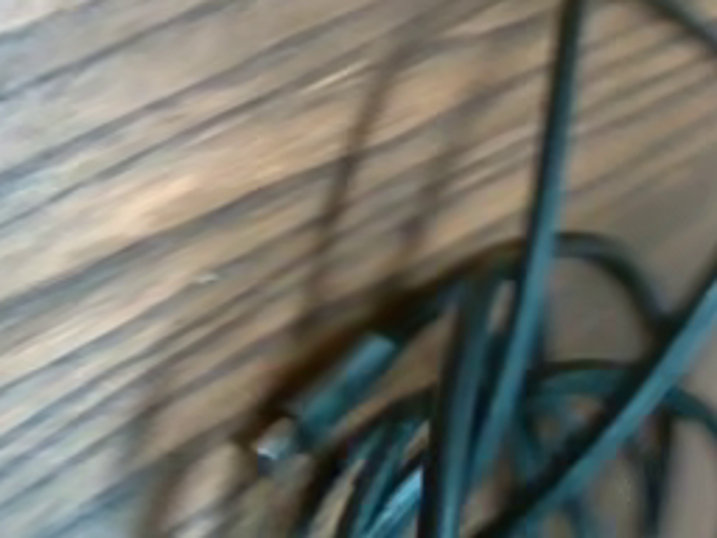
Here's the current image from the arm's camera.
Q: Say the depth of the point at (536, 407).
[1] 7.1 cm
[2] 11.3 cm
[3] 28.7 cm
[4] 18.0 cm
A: 4
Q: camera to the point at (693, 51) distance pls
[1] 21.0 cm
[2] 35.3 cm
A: 1
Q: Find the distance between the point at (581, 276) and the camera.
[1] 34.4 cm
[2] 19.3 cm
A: 2
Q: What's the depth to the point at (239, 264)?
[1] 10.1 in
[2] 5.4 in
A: 2
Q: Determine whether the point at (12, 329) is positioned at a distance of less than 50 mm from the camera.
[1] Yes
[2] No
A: 2
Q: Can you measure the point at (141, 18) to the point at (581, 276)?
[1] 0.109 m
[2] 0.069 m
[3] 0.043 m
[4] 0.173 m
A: 1
